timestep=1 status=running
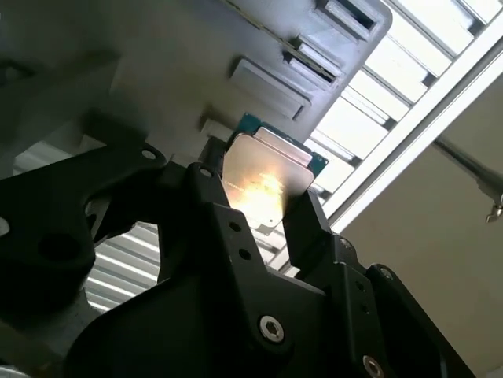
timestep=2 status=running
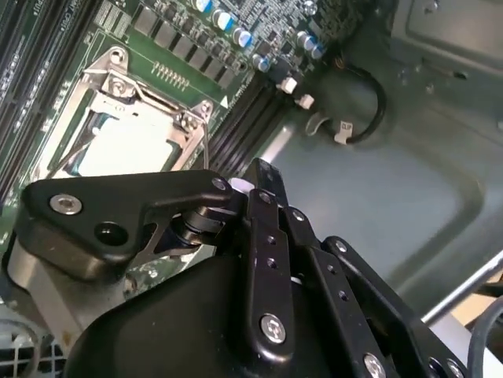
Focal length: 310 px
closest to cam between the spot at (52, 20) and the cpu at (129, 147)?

The spot at (52, 20)

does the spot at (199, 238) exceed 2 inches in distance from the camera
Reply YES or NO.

YES

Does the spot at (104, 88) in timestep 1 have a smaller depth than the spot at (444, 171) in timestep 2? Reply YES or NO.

NO

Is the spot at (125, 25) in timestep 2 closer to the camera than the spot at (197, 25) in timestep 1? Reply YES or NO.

YES

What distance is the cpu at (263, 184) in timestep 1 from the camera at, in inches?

5.7 inches

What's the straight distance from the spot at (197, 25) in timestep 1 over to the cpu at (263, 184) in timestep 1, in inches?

5.0 inches

